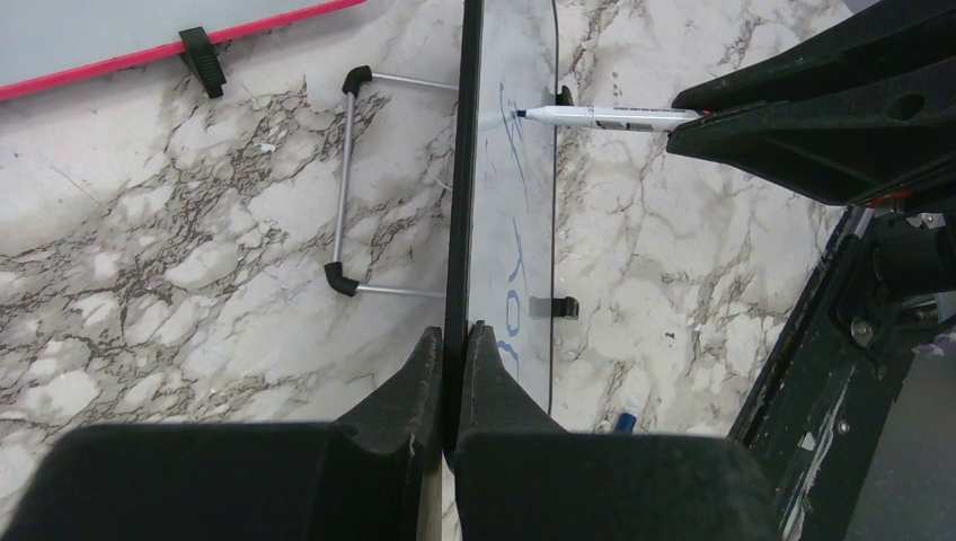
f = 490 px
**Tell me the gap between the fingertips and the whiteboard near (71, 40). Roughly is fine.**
Roughly 27 cm.

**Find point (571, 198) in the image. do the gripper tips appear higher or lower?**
Lower.

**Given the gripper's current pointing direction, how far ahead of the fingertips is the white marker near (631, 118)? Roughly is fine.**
Roughly 11 cm.

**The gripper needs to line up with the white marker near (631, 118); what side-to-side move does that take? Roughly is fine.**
8 cm right.

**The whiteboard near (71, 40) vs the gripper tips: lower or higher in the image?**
Higher.

